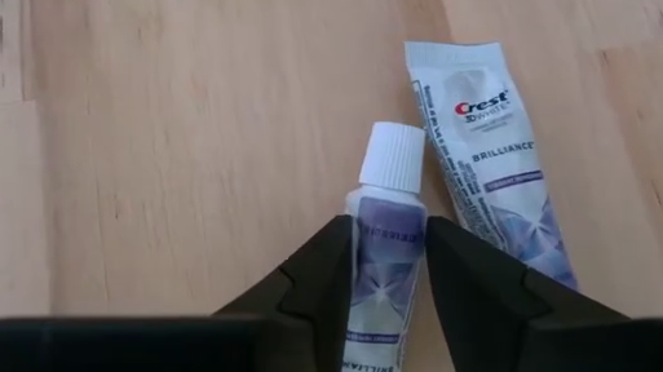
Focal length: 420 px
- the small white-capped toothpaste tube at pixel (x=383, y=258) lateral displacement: 0.3 centimeters left
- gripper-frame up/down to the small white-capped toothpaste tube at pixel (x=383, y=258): 0.3 centimeters down
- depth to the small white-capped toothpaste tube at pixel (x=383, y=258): 10.5 centimeters
